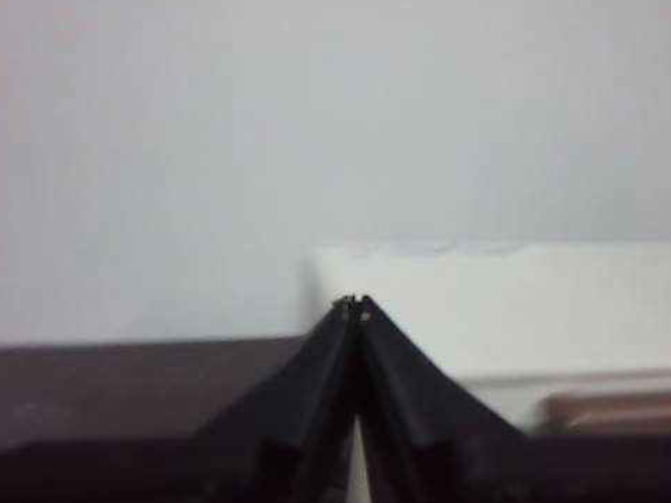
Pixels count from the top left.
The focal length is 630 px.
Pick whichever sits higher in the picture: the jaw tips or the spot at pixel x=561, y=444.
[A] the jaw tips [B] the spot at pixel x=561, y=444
A
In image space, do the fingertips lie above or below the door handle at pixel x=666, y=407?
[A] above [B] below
A
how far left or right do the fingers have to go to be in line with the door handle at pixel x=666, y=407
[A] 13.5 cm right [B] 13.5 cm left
A
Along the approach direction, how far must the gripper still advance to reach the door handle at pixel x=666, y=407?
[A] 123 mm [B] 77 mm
A
